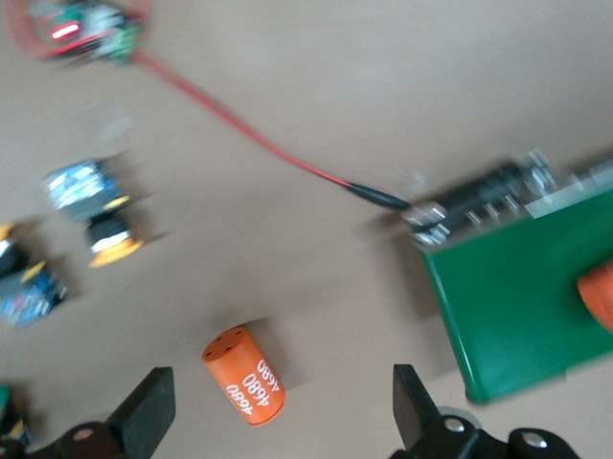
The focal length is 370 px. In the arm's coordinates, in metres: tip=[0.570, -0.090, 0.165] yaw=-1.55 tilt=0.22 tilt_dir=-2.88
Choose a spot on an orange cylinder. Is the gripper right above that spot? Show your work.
Orange cylinder: pixel (233, 358)
Spot straight below the gripper: (286, 246)
Offset right in the image ≈ -0.049 m
Offset up in the image ≈ -0.085 m
Image right, in the arm's axes = (cos(yaw), sin(yaw)) = (cos(-1.55), sin(-1.55)) = (0.021, -1.000)
Image up, in the arm's axes = (-sin(yaw), cos(yaw)) = (1.000, 0.021)
Move = offset right × image right + offset up × image up = -0.049 × (0.021, -1.000) + (-0.085) × (1.000, 0.021) = (-0.086, 0.047) m
New position = tip + move = (0.570, -0.090) + (-0.086, 0.047) = (0.484, -0.043) m
Distance to move = √((-0.086)² + 0.047²) = 0.098 m
Lined up (within 0.02 m)? 0.098 ≥ 0.02, so no
